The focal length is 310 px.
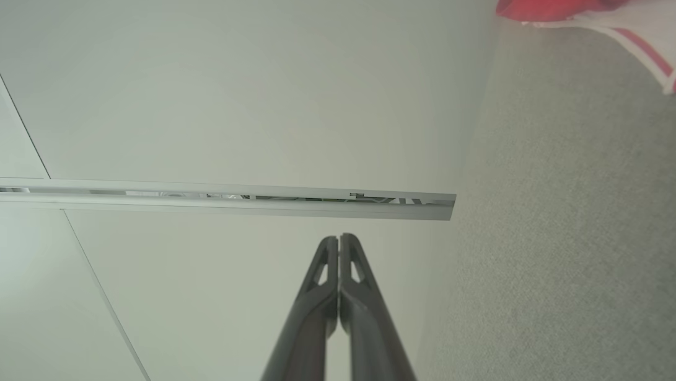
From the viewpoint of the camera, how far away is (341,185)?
724 mm

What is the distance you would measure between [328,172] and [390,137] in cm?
15.8

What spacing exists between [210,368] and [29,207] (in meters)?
0.725

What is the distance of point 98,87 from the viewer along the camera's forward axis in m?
0.633

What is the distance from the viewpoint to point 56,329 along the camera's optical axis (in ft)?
3.083

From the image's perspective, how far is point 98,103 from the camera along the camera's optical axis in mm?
648

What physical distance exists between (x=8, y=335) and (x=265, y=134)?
3.909 ft

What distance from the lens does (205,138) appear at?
68.1cm

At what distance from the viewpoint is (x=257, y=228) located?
30.25 inches

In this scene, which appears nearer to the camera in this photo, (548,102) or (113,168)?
(548,102)

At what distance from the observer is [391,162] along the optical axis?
69.7 centimetres

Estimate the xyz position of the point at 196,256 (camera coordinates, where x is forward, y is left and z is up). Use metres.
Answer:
(0.807, 0.382, -0.178)

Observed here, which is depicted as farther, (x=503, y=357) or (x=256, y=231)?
(x=256, y=231)

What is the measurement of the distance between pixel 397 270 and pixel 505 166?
59.5cm

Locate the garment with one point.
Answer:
[634,12]

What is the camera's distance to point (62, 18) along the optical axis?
577mm

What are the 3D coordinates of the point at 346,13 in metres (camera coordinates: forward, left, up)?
(0.577, -0.015, 0.317)

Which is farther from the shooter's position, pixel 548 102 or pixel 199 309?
pixel 199 309
